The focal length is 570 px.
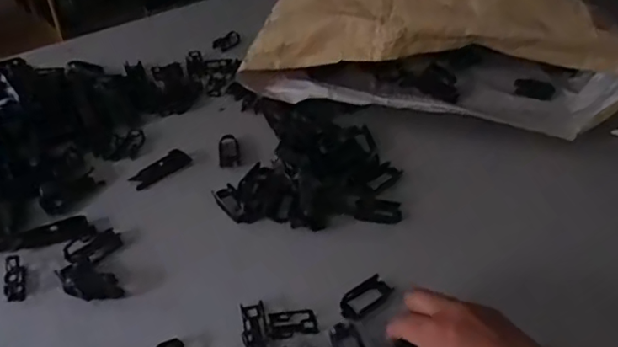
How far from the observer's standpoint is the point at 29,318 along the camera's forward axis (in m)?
0.475

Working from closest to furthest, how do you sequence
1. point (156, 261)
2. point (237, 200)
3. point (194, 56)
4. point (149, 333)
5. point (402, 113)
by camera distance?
point (149, 333) → point (156, 261) → point (237, 200) → point (402, 113) → point (194, 56)

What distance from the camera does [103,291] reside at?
1.598ft

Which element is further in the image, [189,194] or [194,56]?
[194,56]

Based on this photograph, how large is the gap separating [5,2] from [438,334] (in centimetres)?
177.7

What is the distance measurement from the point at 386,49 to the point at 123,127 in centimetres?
31.2

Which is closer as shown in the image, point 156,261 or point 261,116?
point 156,261

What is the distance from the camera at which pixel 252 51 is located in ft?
2.218

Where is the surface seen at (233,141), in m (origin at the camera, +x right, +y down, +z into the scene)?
(-0.084, -0.035, 0.636)

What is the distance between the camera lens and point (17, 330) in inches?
18.40

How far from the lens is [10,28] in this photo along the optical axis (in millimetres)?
1720

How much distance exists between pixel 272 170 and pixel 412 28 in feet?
0.711

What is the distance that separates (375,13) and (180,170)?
10.84 inches

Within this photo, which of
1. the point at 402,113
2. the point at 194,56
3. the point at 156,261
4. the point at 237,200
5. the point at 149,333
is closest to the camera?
the point at 149,333

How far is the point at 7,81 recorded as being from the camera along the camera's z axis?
0.639 m

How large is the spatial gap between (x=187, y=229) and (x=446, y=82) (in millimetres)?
388

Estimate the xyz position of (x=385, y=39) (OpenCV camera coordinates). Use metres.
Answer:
(0.083, -0.147, 0.621)

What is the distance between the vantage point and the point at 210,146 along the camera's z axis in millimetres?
639

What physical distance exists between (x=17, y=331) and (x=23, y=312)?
0.059 ft

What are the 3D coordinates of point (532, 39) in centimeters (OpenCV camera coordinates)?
(23.9, -14.4, 60.6)

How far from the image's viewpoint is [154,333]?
46.0 cm

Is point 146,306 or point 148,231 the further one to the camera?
point 148,231

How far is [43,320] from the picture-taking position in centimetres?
47.4
